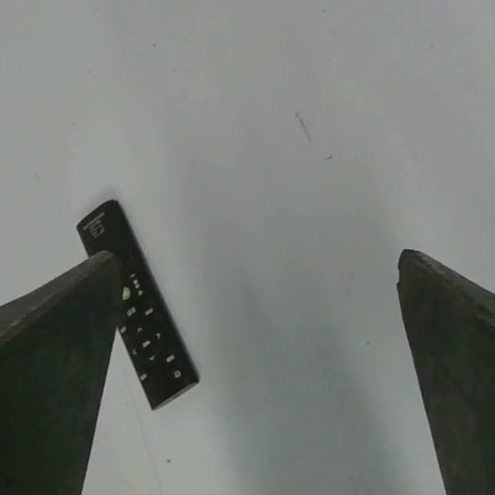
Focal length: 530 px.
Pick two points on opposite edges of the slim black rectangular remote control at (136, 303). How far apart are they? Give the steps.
Real span ~ 15.5 cm
Opposite edges: (96, 209), (176, 395)
Apparent span = sqrt((176 - 96)**2 + (395 - 209)**2) = 202 px
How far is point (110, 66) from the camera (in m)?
0.450
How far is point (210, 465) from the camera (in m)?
0.338
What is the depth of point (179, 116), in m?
0.410
